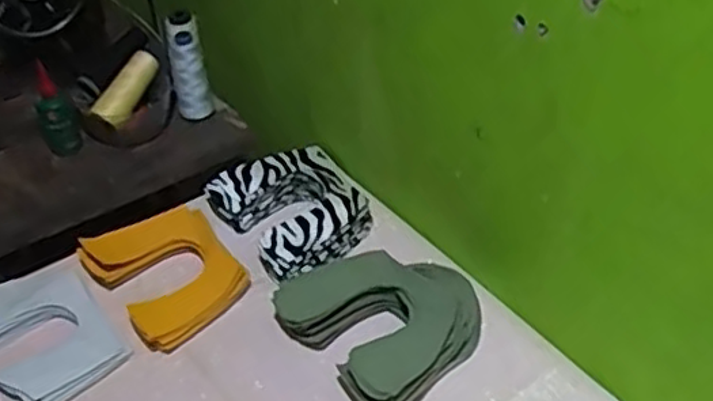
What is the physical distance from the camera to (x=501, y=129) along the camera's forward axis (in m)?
0.720

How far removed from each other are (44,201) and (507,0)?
24.84 inches

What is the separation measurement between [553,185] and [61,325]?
498mm

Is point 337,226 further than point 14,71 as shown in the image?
No

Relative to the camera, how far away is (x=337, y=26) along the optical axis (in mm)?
937

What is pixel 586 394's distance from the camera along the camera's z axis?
710 mm

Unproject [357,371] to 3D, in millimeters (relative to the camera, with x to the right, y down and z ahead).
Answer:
(1, 153, 689)

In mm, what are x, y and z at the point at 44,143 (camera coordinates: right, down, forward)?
(-407, -73, 1024)

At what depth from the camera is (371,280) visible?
780mm

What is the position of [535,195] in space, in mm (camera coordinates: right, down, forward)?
(161, -3, 721)

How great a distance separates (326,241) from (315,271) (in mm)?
39

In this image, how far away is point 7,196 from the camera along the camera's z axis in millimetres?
1004

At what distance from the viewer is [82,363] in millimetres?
740

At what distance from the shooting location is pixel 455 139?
79.9 centimetres

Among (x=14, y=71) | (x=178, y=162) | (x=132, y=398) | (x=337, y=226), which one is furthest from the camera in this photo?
(x=14, y=71)

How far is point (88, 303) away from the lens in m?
0.797

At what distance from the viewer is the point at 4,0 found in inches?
40.70

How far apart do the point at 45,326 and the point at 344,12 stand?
1.516ft

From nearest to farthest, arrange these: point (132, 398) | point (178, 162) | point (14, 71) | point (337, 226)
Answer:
point (132, 398) → point (337, 226) → point (178, 162) → point (14, 71)

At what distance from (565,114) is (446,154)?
0.593 feet

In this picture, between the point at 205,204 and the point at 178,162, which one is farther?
the point at 178,162

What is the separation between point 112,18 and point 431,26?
1.646 feet

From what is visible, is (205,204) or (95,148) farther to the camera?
(95,148)
